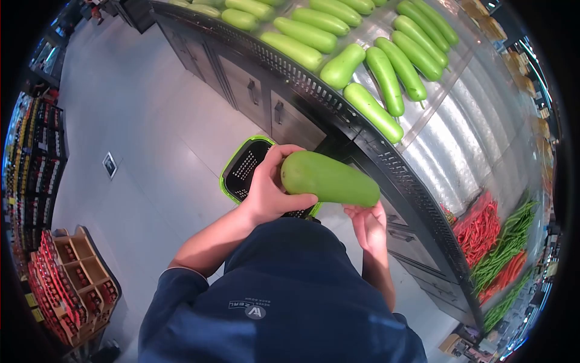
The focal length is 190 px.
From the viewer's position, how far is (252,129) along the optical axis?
151.3cm

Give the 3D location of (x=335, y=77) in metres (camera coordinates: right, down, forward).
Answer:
(0.131, -0.295, 0.432)

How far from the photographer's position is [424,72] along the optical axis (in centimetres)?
39.1

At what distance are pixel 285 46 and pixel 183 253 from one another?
600 mm

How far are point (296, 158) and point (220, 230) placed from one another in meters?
0.170

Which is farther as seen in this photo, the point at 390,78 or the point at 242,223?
the point at 390,78

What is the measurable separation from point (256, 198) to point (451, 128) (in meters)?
0.692

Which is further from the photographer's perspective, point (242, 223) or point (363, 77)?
point (363, 77)

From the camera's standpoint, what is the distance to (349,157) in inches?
26.09

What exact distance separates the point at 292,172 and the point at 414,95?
1.537ft

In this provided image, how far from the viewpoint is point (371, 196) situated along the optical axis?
1.032ft

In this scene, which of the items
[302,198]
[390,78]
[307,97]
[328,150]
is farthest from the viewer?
[328,150]

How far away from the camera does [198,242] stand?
0.965 feet

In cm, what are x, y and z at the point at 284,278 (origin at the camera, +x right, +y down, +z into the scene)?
(-0.5, 13.2, 23.9)

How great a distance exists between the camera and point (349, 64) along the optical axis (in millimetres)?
417

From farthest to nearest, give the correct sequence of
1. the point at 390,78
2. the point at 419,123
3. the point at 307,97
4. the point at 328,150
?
the point at 328,150
the point at 307,97
the point at 419,123
the point at 390,78

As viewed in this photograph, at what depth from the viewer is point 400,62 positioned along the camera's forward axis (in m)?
0.382

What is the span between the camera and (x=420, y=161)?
50.4 cm

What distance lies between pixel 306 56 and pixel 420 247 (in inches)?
39.81

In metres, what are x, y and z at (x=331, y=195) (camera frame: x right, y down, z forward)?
(0.064, 0.015, 0.266)

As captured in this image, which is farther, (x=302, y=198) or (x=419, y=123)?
(x=419, y=123)

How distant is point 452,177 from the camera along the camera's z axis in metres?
0.479

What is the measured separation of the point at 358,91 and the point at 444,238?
0.676 m
